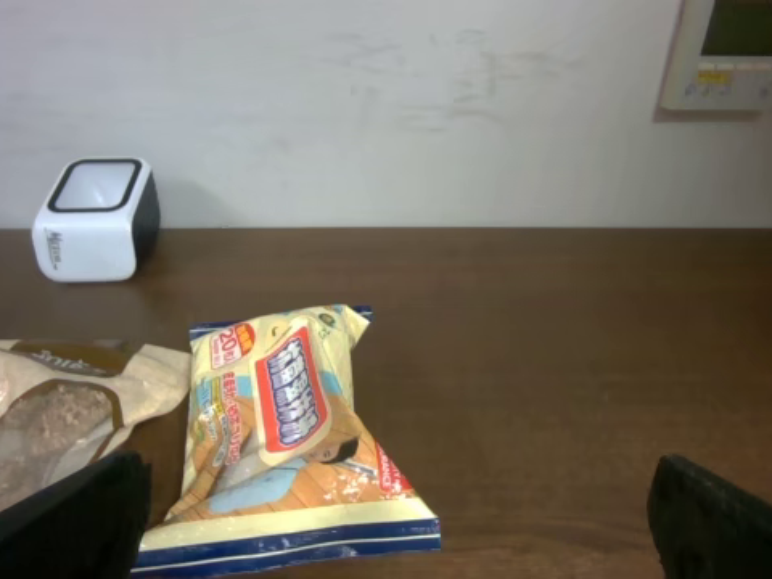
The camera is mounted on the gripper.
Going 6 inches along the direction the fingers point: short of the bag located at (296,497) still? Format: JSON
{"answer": false}

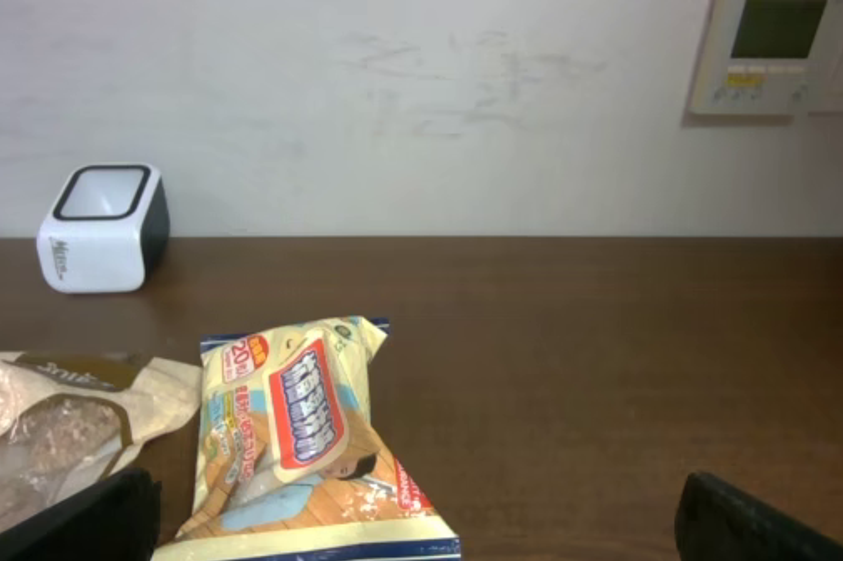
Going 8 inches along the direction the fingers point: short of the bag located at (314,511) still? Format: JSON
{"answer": false}

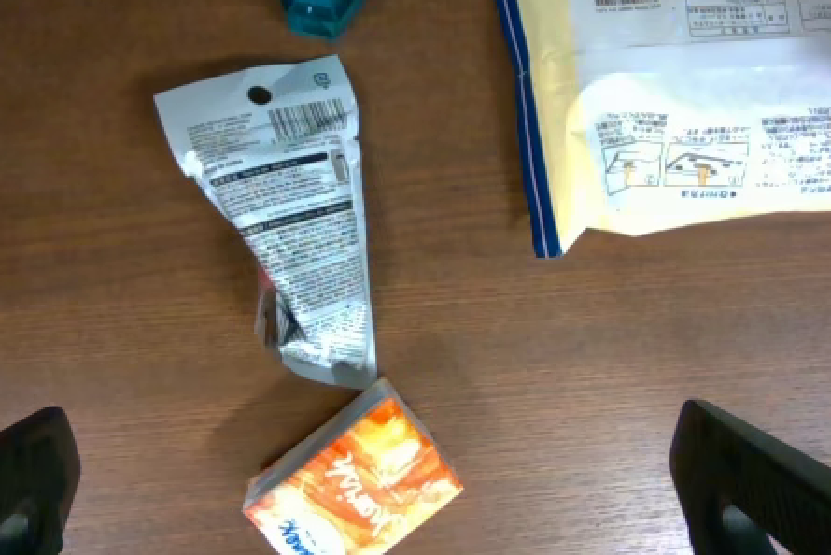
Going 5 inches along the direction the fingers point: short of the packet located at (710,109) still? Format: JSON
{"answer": true}

